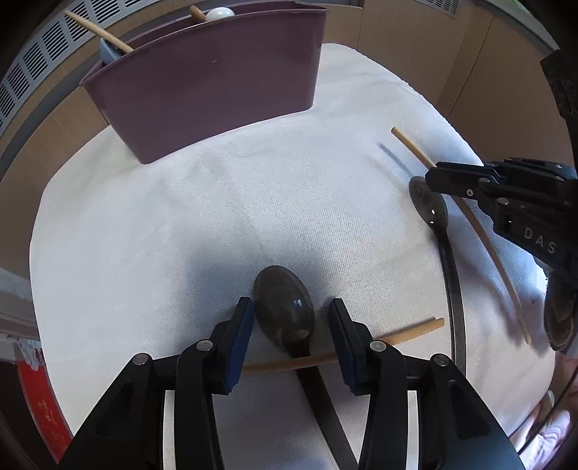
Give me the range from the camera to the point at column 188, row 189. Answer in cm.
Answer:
Estimated at 15.2 cm.
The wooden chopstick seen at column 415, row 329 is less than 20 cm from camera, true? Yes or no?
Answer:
yes
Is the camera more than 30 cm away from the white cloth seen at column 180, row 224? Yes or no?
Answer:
no
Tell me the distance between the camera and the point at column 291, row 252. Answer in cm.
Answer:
Estimated at 13.6 cm.
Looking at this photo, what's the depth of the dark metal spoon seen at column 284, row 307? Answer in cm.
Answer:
Looks like 10.5 cm.
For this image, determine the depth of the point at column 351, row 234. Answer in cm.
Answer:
Looks like 13.9 cm.
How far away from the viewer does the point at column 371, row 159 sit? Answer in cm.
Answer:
About 16.0 cm.
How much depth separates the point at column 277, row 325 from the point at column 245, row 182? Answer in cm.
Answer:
That's about 5.0 cm.
